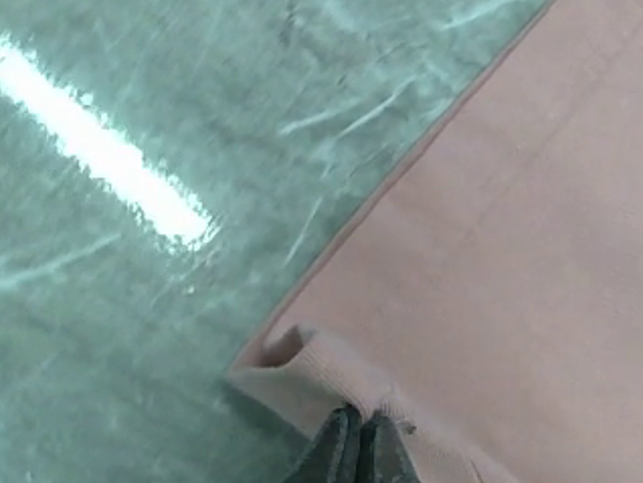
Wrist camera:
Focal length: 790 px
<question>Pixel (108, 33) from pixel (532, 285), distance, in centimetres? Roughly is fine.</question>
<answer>~13 centimetres</answer>
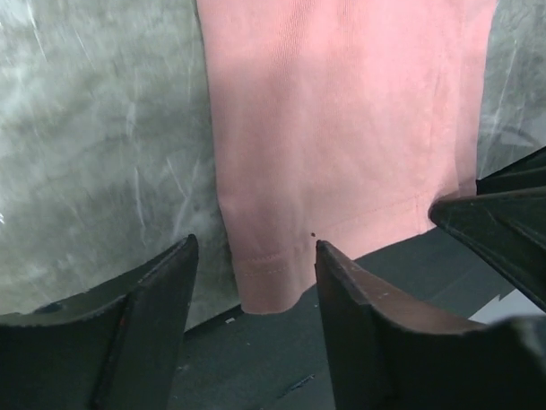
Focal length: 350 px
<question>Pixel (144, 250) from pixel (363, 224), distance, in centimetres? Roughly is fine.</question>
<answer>~11 centimetres</answer>
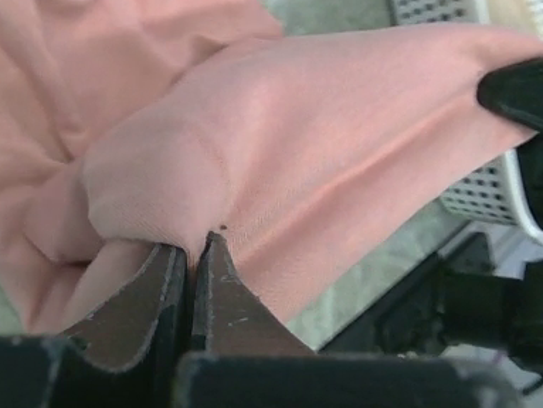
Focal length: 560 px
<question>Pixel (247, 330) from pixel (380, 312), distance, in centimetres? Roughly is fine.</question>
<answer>~40 centimetres</answer>
